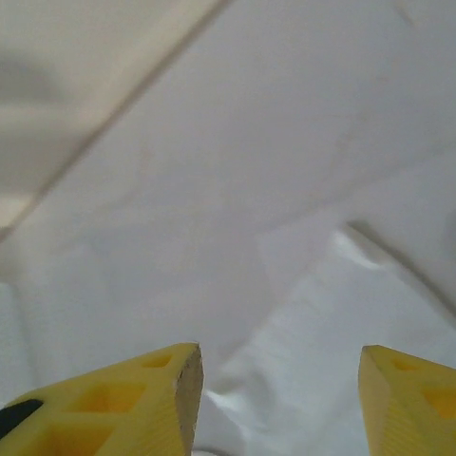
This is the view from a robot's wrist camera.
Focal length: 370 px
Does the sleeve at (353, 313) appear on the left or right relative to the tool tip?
Right
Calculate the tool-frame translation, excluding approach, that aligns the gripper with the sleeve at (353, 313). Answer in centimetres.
4.2 cm to the right / 6.5 cm down
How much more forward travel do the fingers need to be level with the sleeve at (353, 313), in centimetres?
9.8 cm
